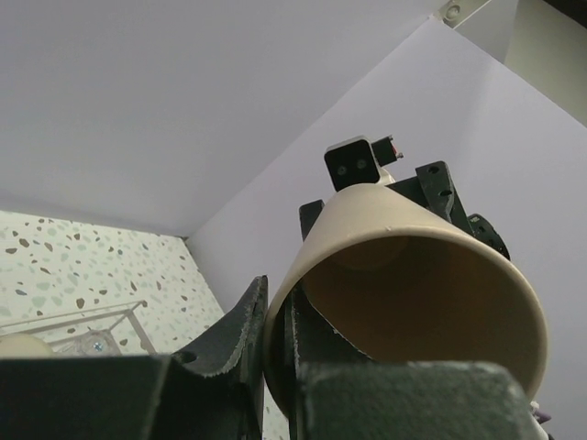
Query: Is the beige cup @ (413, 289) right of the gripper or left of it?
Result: My answer: right.
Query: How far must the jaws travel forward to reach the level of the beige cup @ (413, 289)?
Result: I'd say 0.016 m.
